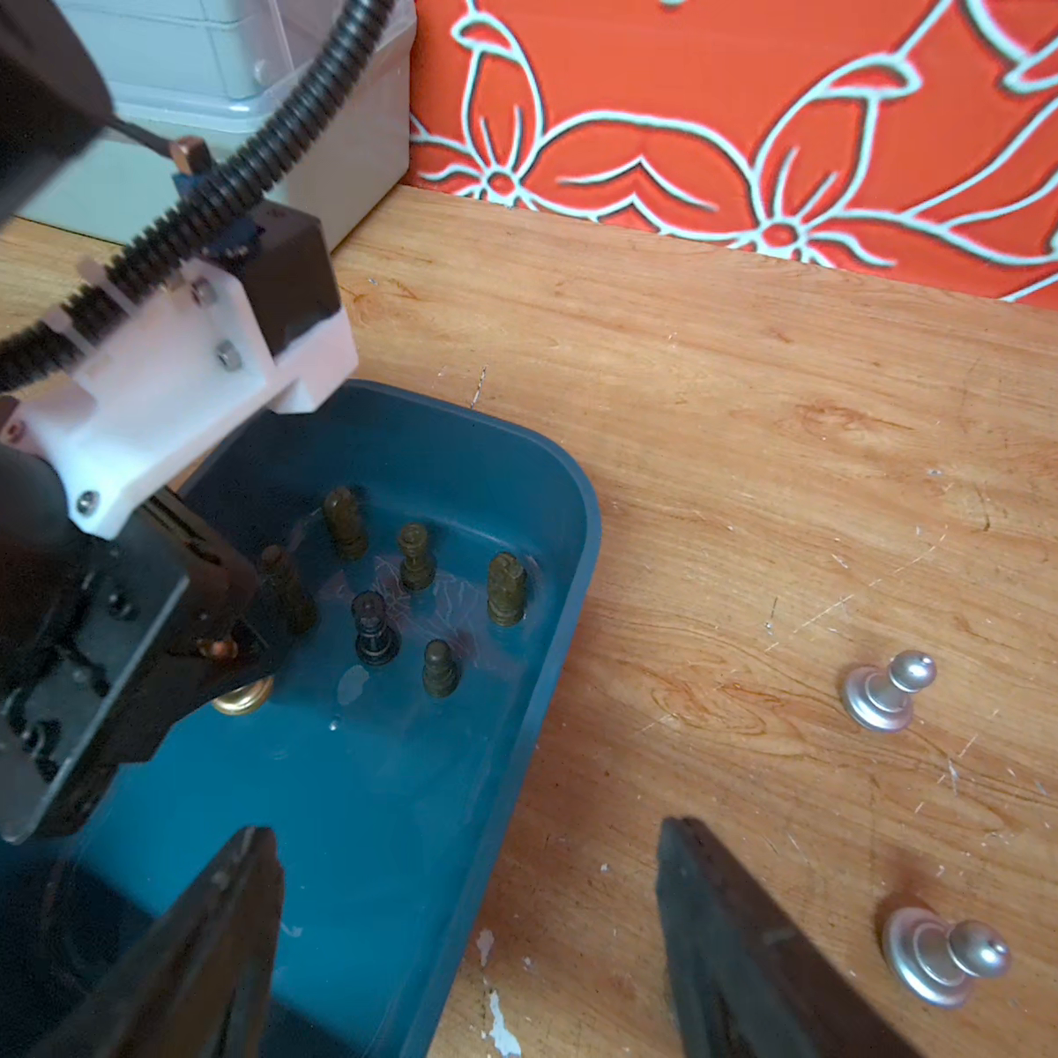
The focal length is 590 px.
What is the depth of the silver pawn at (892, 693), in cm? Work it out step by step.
Physical size ≈ 3.3 cm
Opposite edges: (847, 708), (932, 680)
Size in the image = √((932 - 847)² + (708 - 680)²) = 89 px
Depth = focal length × physical size / size in the image = 590 × 3.3 / 89 = 21.9 cm
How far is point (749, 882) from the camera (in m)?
0.077
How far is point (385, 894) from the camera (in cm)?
21.5
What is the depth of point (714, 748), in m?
0.242
